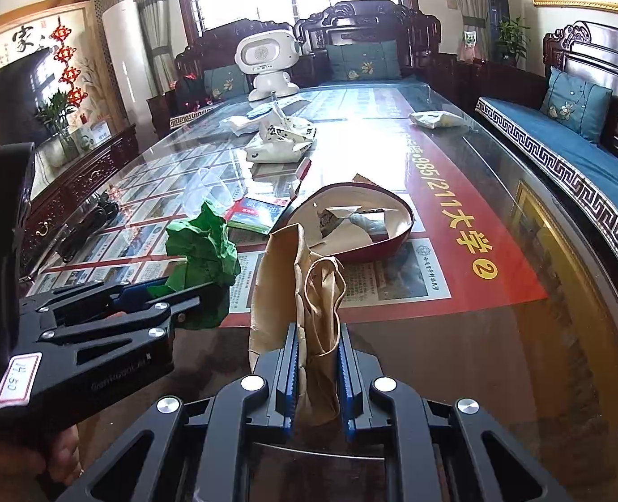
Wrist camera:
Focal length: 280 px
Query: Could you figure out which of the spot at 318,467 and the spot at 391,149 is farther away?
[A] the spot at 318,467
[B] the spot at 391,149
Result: [B]
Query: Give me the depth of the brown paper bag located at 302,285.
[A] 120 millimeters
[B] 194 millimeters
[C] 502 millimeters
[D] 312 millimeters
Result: [A]
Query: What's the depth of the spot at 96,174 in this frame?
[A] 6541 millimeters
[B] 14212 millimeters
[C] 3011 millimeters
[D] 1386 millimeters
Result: [D]
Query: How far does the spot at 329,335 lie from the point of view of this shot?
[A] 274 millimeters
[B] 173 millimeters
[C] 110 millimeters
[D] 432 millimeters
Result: [C]
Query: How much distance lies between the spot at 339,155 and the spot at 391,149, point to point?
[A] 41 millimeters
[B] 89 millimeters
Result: [B]
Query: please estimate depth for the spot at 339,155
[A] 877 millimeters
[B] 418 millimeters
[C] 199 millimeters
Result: [B]
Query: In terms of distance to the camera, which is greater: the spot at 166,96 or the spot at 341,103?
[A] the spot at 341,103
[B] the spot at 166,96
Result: [B]
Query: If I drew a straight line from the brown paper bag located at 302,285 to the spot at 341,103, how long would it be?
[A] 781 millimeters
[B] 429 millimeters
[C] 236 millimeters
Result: [A]
